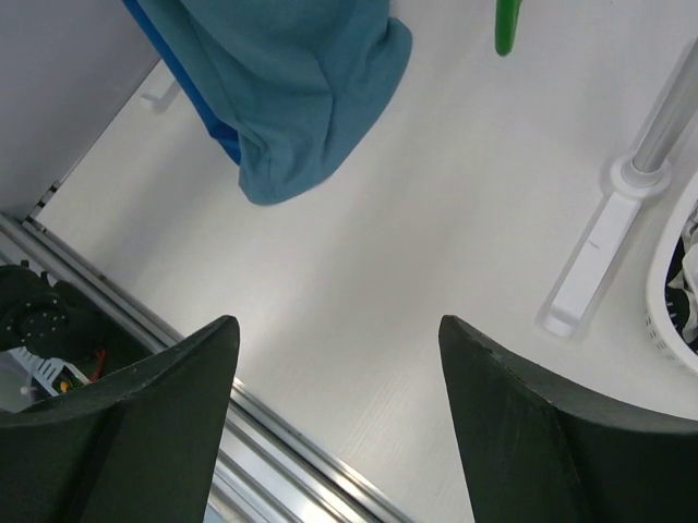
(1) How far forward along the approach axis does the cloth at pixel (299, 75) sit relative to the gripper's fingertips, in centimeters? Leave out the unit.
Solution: 42.0
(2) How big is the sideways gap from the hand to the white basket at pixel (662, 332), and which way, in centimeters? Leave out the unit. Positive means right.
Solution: 24.5
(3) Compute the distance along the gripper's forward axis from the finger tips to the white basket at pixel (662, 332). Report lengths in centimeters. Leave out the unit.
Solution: 8.7
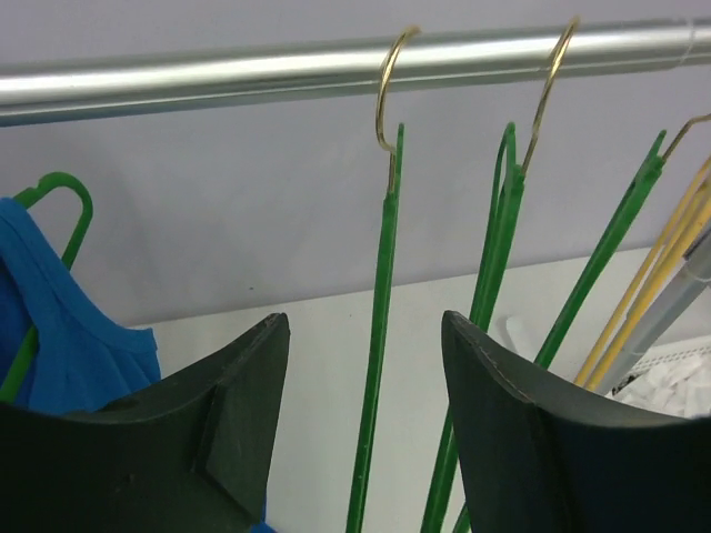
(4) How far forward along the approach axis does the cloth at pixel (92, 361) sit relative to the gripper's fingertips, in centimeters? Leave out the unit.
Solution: 8.7
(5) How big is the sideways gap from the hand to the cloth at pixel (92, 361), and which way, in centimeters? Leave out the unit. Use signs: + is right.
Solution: -22.5
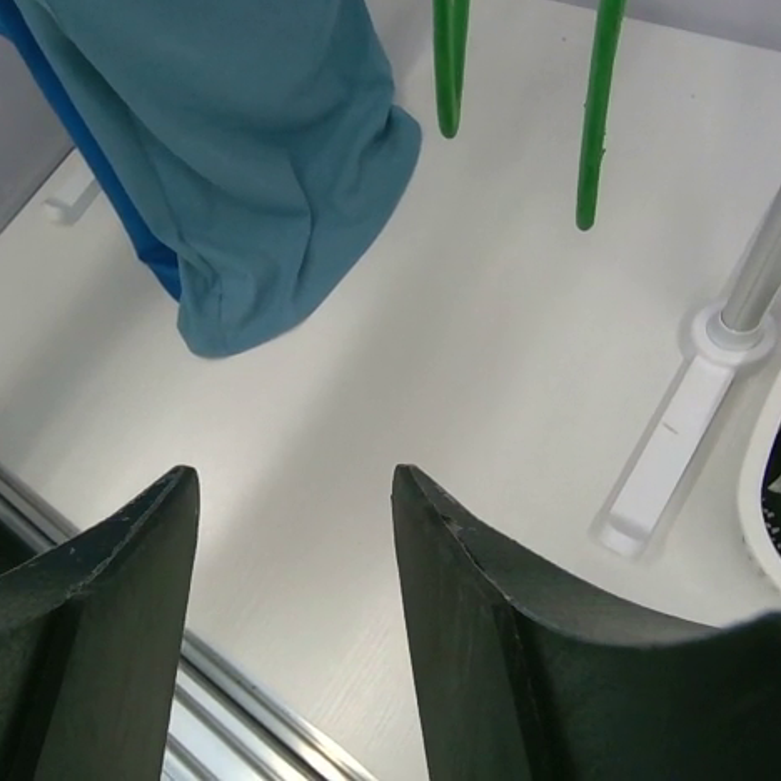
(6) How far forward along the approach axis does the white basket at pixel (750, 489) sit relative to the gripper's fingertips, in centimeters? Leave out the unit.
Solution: 11.5
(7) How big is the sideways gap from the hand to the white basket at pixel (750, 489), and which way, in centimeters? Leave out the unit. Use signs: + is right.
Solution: 26.1
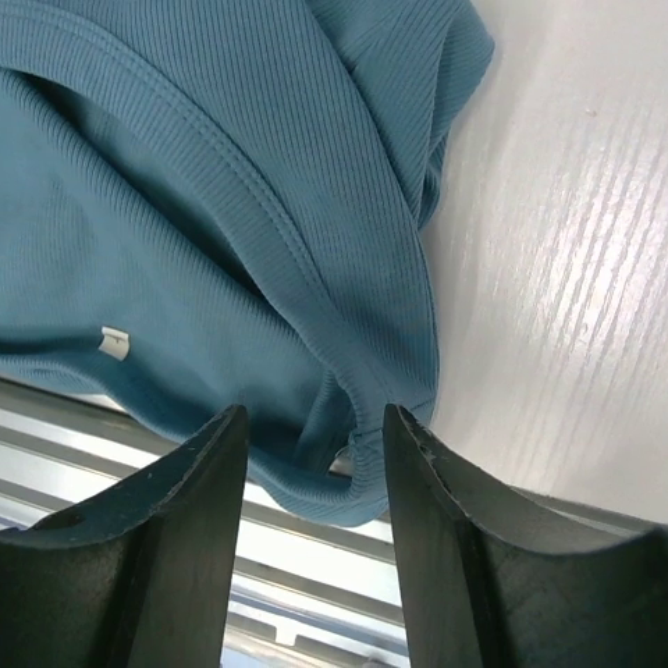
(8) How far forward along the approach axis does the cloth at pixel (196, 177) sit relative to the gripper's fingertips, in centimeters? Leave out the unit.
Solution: 5.3
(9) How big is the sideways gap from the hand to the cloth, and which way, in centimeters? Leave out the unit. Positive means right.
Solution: -3.3
